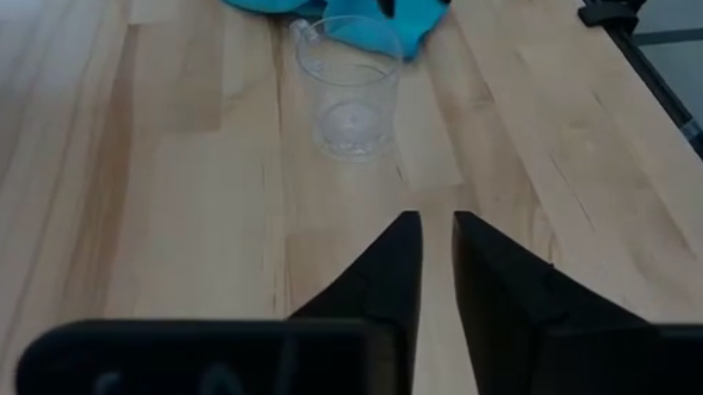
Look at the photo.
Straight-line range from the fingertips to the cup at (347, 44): 14 inches.
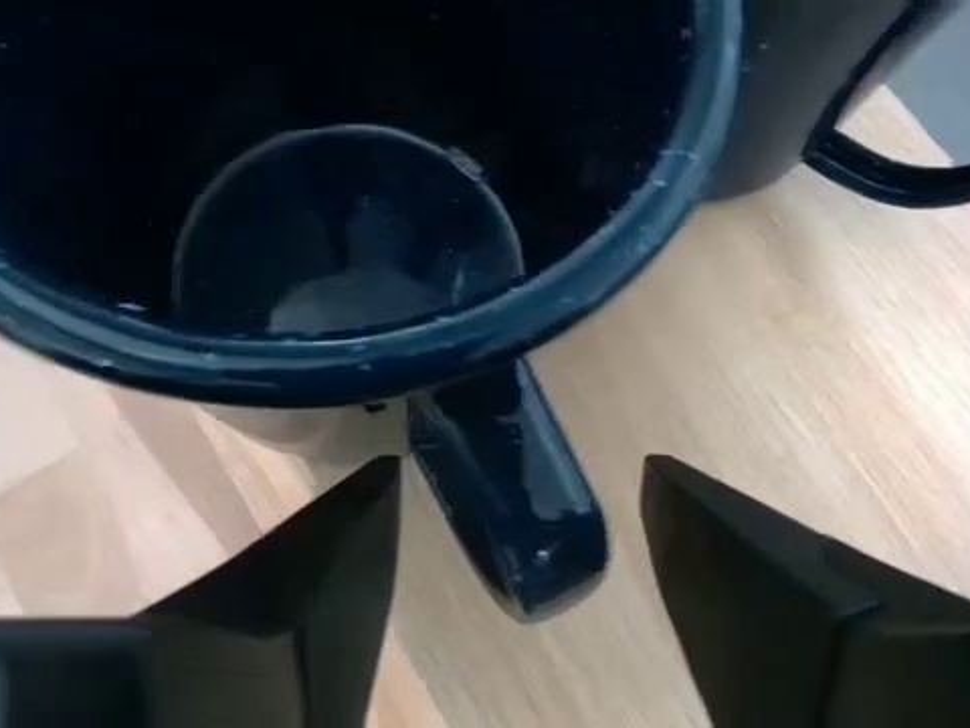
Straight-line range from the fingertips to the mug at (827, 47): 4 inches.
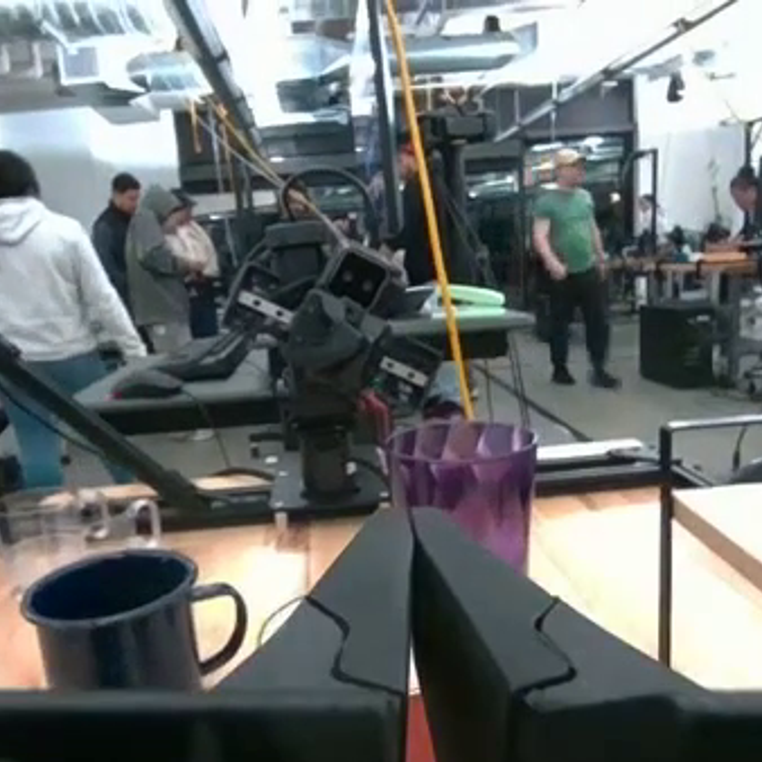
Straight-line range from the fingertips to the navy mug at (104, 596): 16 inches.
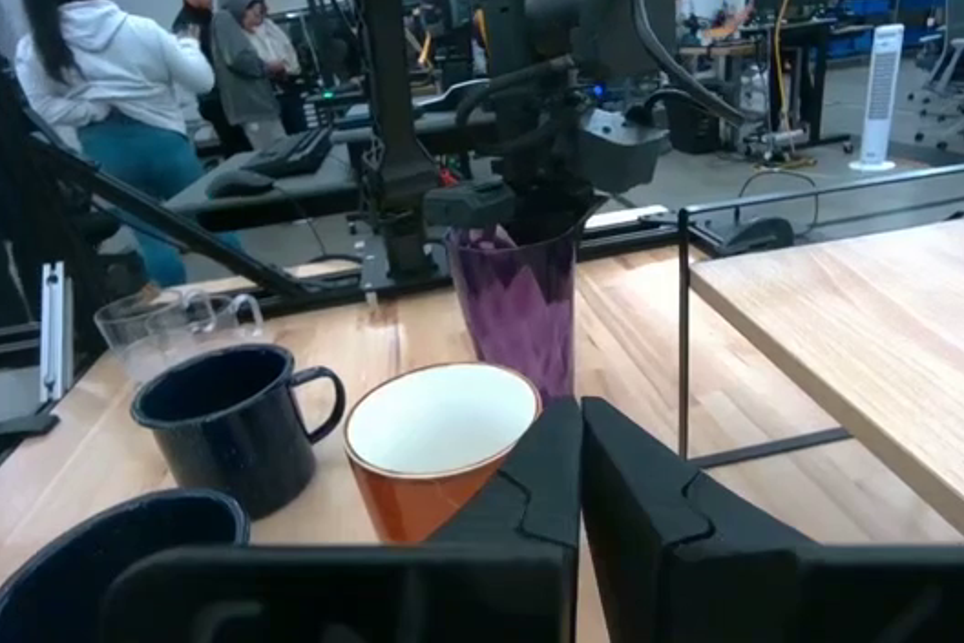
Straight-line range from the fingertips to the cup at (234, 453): 13 inches.
